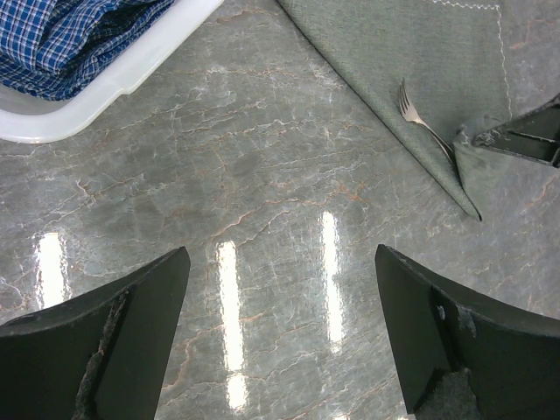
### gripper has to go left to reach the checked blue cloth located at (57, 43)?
Yes.

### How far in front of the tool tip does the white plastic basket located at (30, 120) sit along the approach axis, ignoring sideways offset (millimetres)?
I'd say 65mm.

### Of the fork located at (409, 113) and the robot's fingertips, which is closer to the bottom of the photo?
The robot's fingertips are nearer the bottom of the photo than the fork located at (409, 113).

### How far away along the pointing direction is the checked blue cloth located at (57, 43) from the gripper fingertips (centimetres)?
Looks like 12.3cm.

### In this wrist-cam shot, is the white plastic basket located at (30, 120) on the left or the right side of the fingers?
Left, no doubt.

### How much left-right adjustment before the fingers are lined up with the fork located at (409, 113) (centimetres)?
16.4cm to the right, roughly.

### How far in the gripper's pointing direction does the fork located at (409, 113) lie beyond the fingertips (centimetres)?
I'd say 30.1cm.

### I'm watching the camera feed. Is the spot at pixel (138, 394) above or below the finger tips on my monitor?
The spot at pixel (138, 394) appears below the finger tips in the picture.

